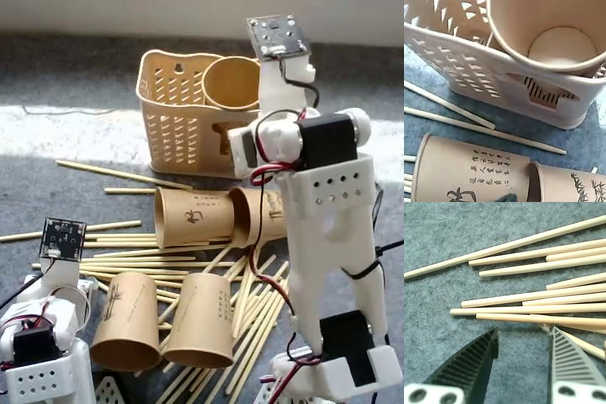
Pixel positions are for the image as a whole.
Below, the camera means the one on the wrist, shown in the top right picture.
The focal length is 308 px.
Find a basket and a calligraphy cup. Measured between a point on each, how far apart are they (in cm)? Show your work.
Basket: at (433, 22), depth ≈ 24.1 cm
Calligraphy cup: at (470, 179), depth ≈ 23.6 cm
Offset across the image ≈ 12.5 cm
Depth offset = 24.1 - 23.6 = 0.5 cm
Straight-line distance = √(offset across the image² + depth offset²) = √(12.5² + 0.5²) = 12.5 cm
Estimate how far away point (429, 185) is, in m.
0.227
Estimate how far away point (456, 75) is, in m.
0.242
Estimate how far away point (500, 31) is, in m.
0.163
